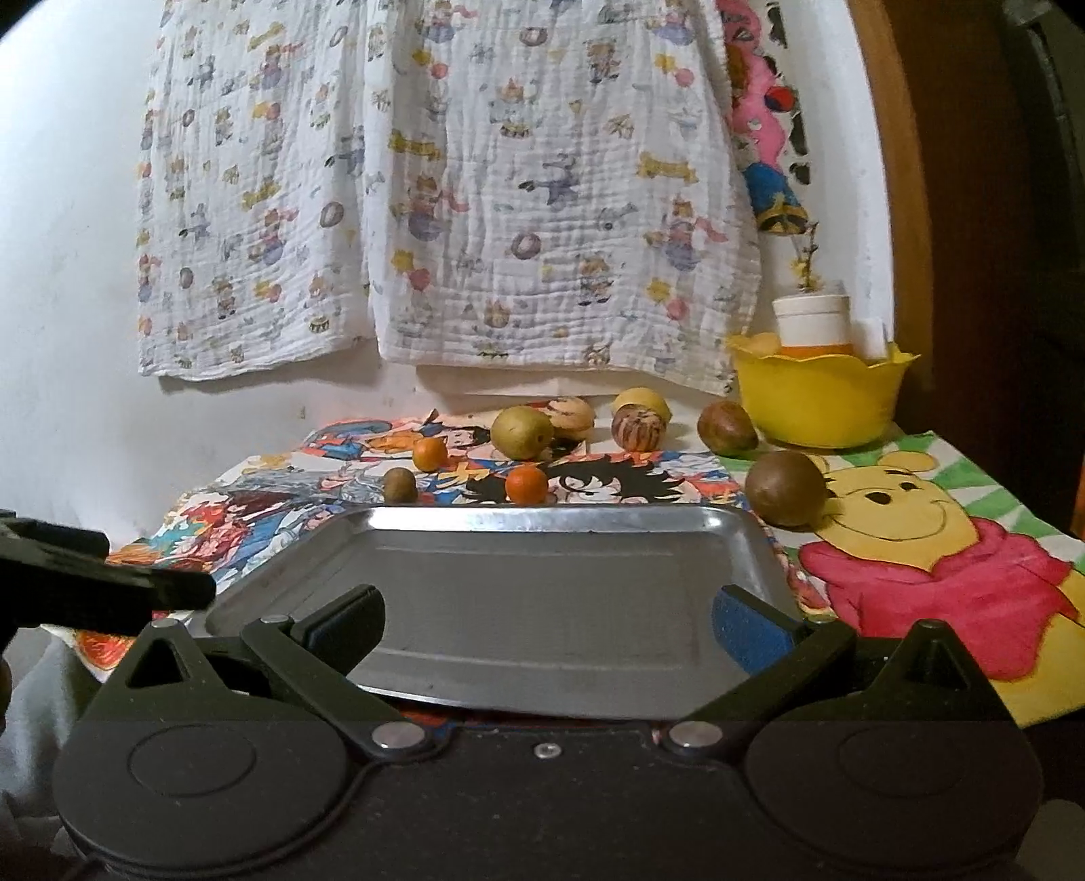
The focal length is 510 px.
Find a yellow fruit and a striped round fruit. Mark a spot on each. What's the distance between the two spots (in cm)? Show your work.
Yellow fruit: at (649, 399), depth ≈ 53.6 cm
Striped round fruit: at (638, 429), depth ≈ 48.3 cm
Difference across the image ≈ 4.3 cm
Depth difference = 53.6 − 48.3 = 5.3 cm
Straight-line distance = √(difference across the image² + depth difference²) = √(4.3² + 5.3²) = 6.8 cm
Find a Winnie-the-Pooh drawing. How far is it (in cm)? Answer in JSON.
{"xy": [898, 555], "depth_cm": 27.0}
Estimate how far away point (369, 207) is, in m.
0.531
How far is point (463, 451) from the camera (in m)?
0.555
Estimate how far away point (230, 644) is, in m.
0.075
